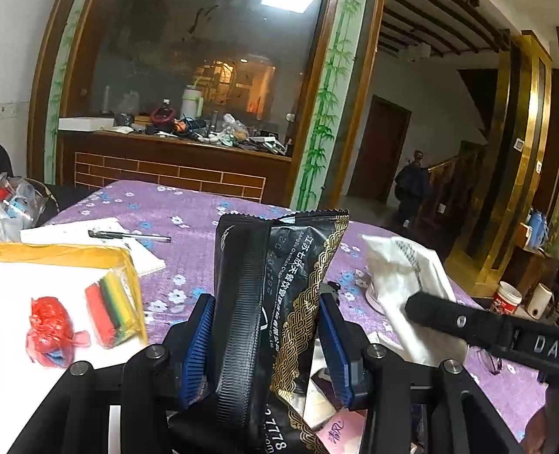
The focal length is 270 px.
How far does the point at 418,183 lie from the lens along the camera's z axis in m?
2.918

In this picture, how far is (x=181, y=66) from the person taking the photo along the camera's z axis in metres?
1.117

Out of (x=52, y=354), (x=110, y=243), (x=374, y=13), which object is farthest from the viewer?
(x=374, y=13)

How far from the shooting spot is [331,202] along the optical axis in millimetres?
1399

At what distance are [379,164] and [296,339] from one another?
500.7cm

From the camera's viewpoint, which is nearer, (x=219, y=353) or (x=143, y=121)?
(x=219, y=353)

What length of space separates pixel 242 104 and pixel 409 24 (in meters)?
2.946

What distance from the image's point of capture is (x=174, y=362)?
0.071m

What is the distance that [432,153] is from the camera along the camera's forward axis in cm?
434.9

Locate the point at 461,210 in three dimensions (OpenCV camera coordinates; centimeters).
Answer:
(232.7, -21.5, 283.2)

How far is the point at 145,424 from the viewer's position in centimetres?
4.5

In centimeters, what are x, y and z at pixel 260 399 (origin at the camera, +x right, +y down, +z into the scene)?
(-0.6, 6.0, 7.9)

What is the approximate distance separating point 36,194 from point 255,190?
1.011 metres

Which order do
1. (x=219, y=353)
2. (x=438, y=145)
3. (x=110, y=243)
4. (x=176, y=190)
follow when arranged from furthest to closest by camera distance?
(x=438, y=145), (x=176, y=190), (x=110, y=243), (x=219, y=353)

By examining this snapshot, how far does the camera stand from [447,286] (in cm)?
13.6

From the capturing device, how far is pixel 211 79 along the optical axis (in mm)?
1172

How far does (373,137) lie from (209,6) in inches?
158.86

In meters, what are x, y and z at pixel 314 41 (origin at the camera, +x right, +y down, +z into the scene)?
(0.188, -0.929, 1.108)

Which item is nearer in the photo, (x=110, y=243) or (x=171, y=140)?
(x=110, y=243)

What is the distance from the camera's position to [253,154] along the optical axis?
1165 mm

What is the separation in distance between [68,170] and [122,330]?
1321 mm

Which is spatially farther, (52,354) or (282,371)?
(52,354)

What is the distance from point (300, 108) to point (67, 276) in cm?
121.1
